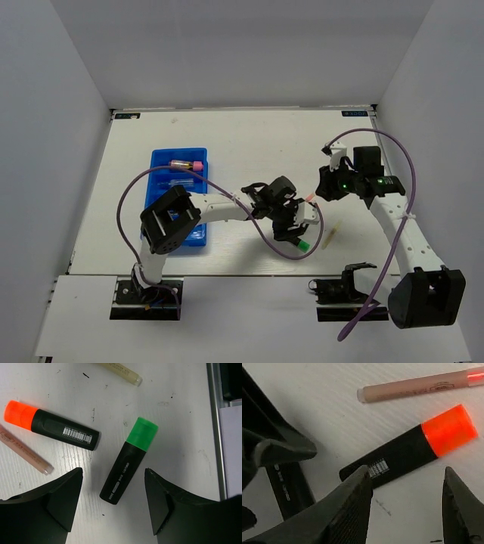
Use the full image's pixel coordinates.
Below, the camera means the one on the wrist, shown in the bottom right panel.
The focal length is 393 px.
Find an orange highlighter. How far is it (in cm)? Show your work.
Pixel: (412, 448)
Opposite edges: (399, 435), (416, 468)
Size in pixels = √((416 − 399)² + (468 − 435)²) = 37 px
Real size ≈ 2.6 cm
Depth = focal length × real size / size in pixels = 393 × 2.6 / 37 = 27.6 cm
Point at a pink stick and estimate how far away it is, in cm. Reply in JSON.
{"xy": [442, 381], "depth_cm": 27.5}
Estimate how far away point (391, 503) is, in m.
0.299
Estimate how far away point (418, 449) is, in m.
0.276
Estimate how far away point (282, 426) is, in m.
0.244
